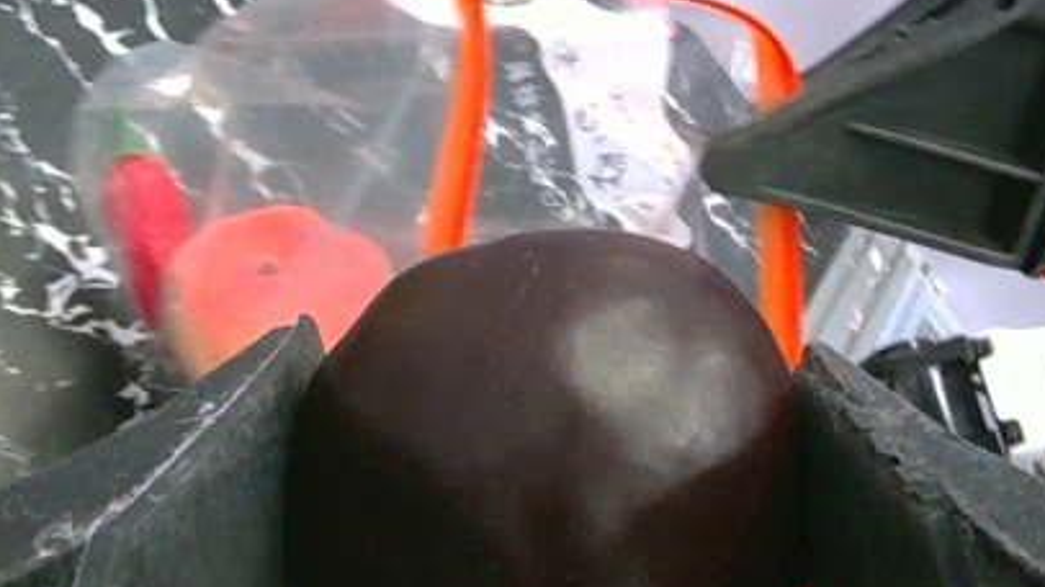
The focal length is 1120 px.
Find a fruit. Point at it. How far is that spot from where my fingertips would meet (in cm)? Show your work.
Where the fingertips would meet: at (552, 357), depth ≈ 14.9 cm
Fruit: at (544, 438), depth ≈ 10.8 cm
Ahead = object depth − fingertip depth = 10.8 − 14.9 = -4.1 cm
Right of the fingertips ≈ 0.0 cm
Down from the fingertips ≈ 0.3 cm
Total distance = √(ahead² + right² + down²) = √((-4.1)² + 0.0² + 0.3²) = 4.1 cm
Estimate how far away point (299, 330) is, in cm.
14.2
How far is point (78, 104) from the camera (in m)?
0.48
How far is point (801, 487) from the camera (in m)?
0.13
